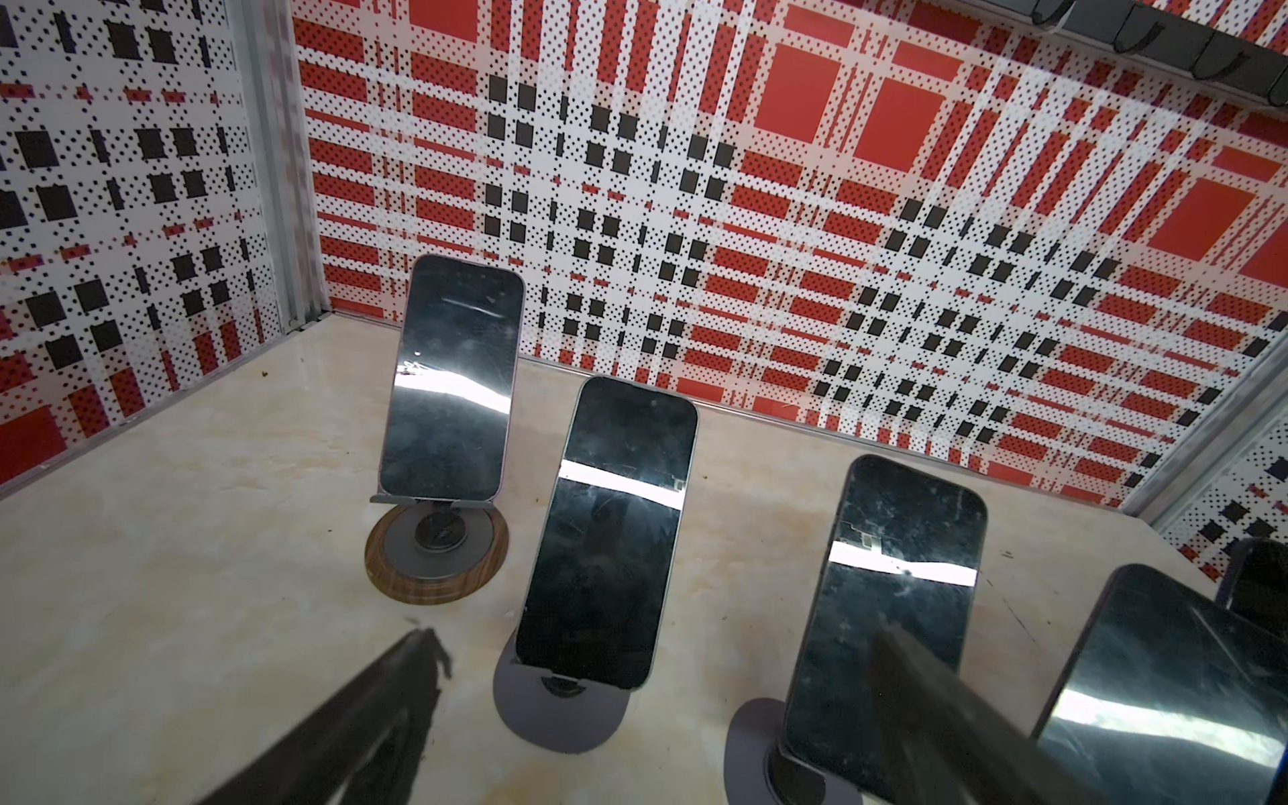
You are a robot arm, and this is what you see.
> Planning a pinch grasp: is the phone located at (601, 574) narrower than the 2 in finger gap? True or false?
false
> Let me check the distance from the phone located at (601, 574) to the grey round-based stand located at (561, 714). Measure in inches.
Roughly 3.6 in in a straight line.
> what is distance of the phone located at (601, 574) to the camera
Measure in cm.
It's about 23.5 cm away.
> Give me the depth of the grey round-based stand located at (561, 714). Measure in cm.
26.1 cm from the camera.
